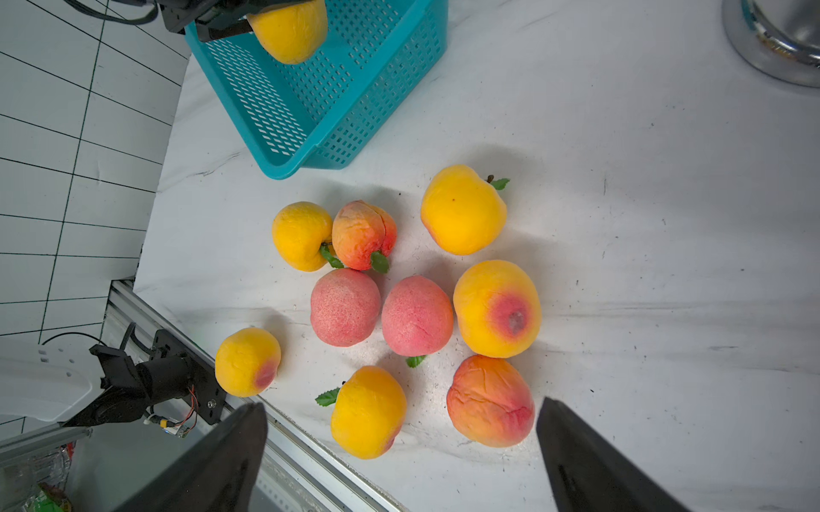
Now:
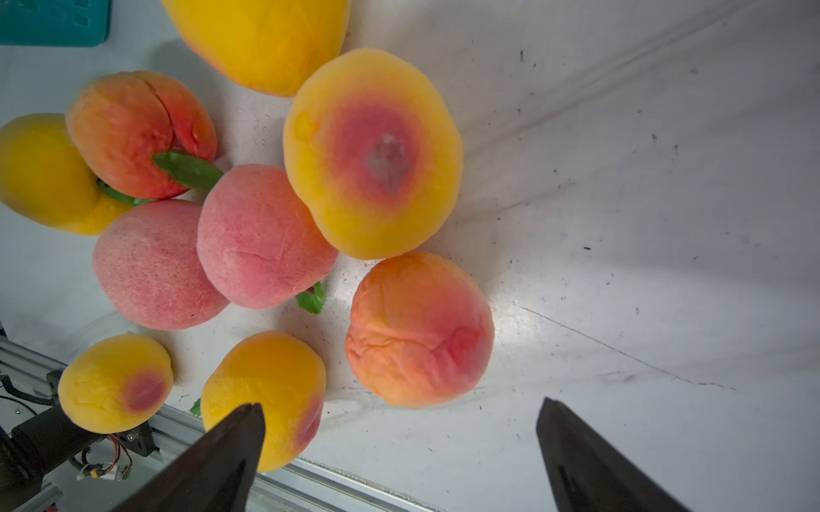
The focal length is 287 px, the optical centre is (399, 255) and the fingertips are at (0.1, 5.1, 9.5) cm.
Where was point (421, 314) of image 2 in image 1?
[506, 392]
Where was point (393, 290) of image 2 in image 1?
[490, 374]
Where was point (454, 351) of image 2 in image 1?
[519, 416]
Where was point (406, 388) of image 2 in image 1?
[489, 427]
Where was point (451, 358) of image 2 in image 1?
[517, 419]
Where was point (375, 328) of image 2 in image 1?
[477, 391]
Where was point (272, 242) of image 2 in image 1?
[433, 326]
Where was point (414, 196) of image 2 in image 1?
[520, 338]
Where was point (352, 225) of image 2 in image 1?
[487, 340]
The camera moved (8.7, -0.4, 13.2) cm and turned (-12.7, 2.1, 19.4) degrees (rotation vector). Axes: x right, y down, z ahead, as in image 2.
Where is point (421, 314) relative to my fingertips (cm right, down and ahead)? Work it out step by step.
Match in image 1: (506, 392)
Lens distortion: small
Without the rotation = (506, 392) rotated by (12.7, -2.1, -19.4) degrees = (514, 283)
Shift in x = 514 - 421 = 93 px
Pixels from centre = 514 - 399 = 115 px
Depth = (focal length × move right - pixels from centre × move ahead) / shift = (287 × 8.7 - 115 × 13.2) / 93 = (2496.9 - 1518) / 93 = 978.9 / 93 = 10.5 cm
Right of the camera ≈ 0.8 cm
Down from the camera ≈ 2.0 cm
From the fingertips = (right, down, depth) - fingertips = (0.8, 2.0, 10.5) - (0.1, 5.1, 9.5) = (0.7, -3.1, 1.0) cm
Between the fingers? no
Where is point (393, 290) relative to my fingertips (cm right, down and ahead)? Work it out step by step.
Match in image 1: (490, 374)
Lens distortion: small
Without the rotation = (490, 374) rotated by (12.7, -2.1, -19.4) degrees = (496, 273)
Shift in x = 496 - 393 = 103 px
Pixels from centre = 496 - 399 = 97 px
Depth = (focal length × move right - pixels from centre × move ahead) / shift = (287 × 8.7 - 97 × 13.2) / 103 = (2496.9 - 1280.4) / 103 = 1216.5 / 103 = 11.8 cm
Right of the camera = (x - centre x) × depth / focal length = (393 - 399) × 11.8 / 287 = -0.2 cm
Down from the camera = (y - centre y) × depth / focal length = (290 - 255) × 11.8 / 287 = 1.4 cm
From the fingertips = (right, down, depth) - fingertips = (-0.2, 1.4, 11.8) - (0.1, 5.1, 9.5) = (-0.3, -3.7, 2.3) cm
Between the fingers? no
